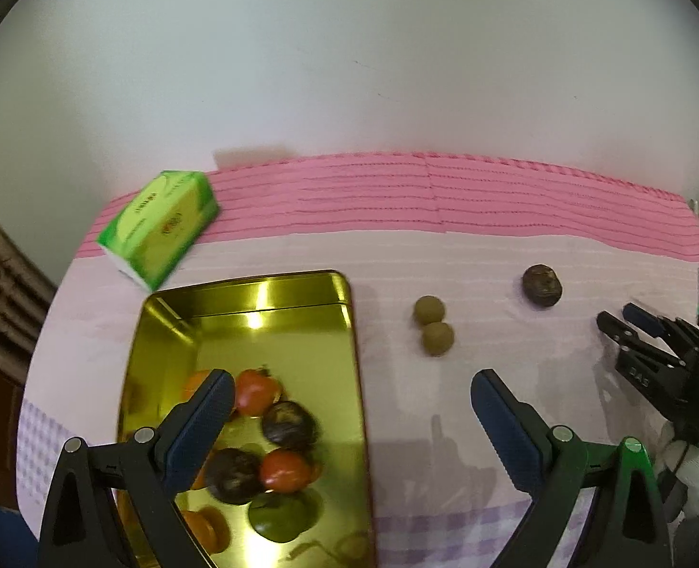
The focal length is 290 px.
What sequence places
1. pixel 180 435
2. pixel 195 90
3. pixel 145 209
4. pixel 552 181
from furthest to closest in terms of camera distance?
pixel 552 181 → pixel 195 90 → pixel 145 209 → pixel 180 435

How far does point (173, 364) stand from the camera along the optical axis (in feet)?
0.719

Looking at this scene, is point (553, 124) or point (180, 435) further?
point (553, 124)

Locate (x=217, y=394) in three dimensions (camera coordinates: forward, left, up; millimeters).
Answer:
(89, 45, -38)

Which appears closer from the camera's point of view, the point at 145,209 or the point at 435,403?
the point at 435,403

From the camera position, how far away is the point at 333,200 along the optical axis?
318 millimetres

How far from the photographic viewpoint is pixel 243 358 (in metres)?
0.219

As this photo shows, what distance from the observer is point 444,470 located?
6.31 inches

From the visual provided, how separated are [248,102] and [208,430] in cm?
36.7

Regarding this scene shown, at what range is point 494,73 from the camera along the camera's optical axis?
254 millimetres

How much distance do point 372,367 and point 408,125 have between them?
0.295 meters

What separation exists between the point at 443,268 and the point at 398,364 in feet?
0.320

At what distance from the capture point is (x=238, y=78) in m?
0.276

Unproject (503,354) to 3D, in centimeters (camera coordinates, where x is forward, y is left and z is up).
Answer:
(20.3, -12.0, -5.5)

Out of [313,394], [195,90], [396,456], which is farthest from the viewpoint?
[195,90]

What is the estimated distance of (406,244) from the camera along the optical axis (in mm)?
272

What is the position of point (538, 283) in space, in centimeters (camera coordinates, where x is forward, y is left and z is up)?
(21.3, -16.0, 0.1)

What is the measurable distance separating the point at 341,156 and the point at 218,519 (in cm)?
41.4

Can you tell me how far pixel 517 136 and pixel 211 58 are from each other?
1.340ft

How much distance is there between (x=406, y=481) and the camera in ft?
0.524

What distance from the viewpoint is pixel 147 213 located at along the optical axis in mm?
248

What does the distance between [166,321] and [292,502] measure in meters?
0.184

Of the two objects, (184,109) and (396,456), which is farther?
(184,109)
